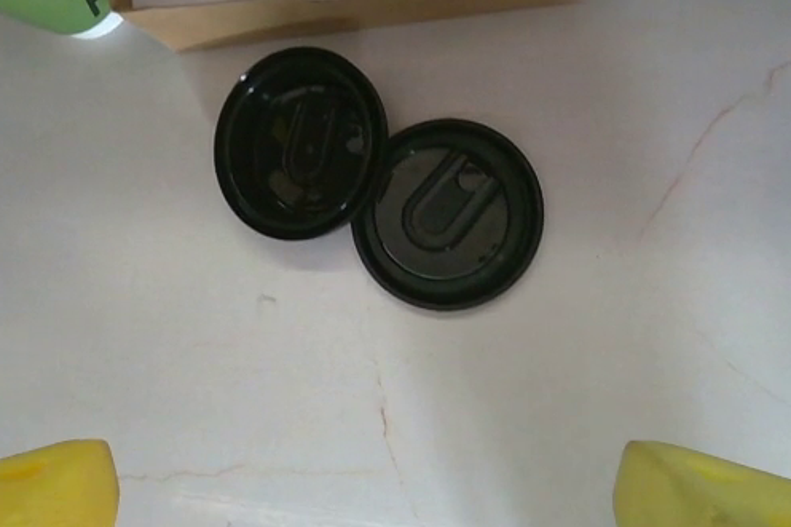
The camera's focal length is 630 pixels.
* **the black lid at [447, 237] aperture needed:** 3 in.
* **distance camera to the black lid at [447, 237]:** 11 in.
